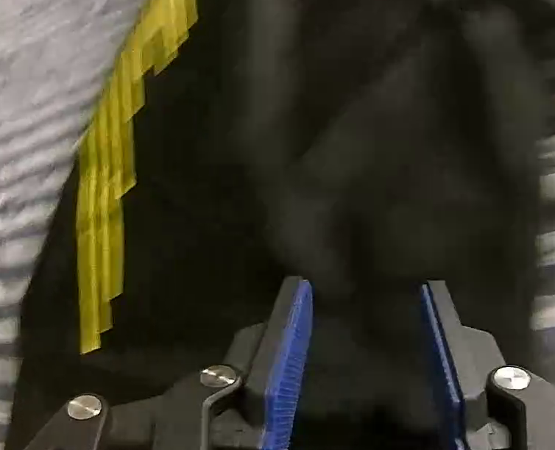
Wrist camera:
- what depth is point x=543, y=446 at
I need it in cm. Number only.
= 5.3
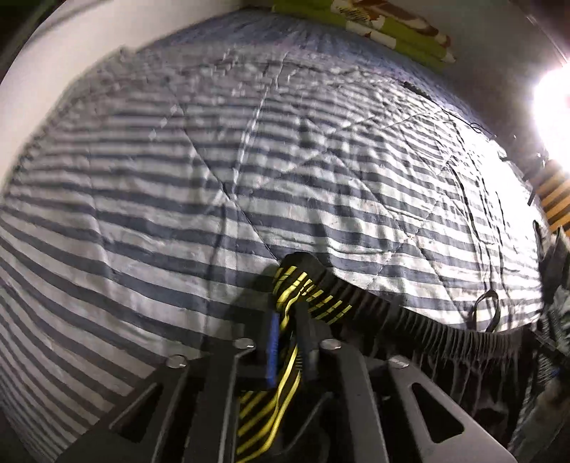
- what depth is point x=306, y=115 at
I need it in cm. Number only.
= 24.5
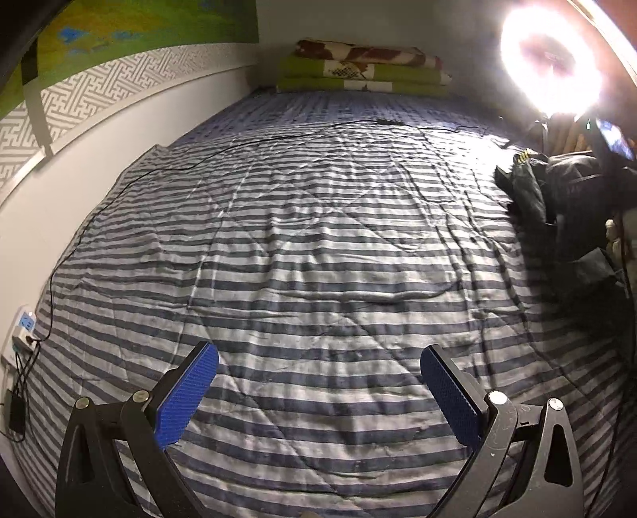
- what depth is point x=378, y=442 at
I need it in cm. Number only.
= 14.8
